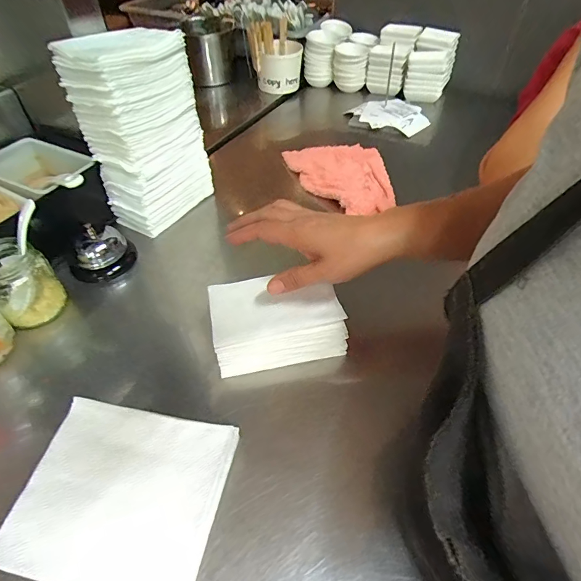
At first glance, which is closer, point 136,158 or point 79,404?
point 79,404

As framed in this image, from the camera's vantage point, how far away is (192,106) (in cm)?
53.0

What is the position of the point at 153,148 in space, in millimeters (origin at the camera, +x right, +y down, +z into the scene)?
(-171, -176, 498)

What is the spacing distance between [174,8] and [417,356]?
1.12 metres

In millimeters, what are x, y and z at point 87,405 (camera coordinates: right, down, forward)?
(-181, 103, 357)

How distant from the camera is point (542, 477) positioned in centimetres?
16.8

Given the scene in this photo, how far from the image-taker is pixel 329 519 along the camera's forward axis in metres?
0.31

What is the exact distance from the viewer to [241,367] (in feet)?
1.30

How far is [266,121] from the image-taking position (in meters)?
0.85

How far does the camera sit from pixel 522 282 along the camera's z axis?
19.8 centimetres

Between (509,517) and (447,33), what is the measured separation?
0.93 meters

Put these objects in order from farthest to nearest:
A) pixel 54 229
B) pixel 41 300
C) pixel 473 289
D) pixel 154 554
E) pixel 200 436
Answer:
pixel 54 229
pixel 41 300
pixel 200 436
pixel 154 554
pixel 473 289

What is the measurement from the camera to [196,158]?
1.856ft

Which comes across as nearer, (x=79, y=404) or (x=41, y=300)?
(x=79, y=404)

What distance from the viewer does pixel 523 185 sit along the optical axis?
229mm

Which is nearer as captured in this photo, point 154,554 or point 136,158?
point 154,554

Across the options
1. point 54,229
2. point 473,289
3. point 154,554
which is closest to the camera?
point 473,289

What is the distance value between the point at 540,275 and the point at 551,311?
2.0cm

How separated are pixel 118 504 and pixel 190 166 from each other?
1.383 feet

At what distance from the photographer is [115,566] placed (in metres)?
0.28

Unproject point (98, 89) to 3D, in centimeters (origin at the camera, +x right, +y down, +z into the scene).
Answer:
(-20.1, -21.1, 42.0)

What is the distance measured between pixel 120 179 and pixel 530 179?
45.6cm

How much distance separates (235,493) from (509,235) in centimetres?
27.6
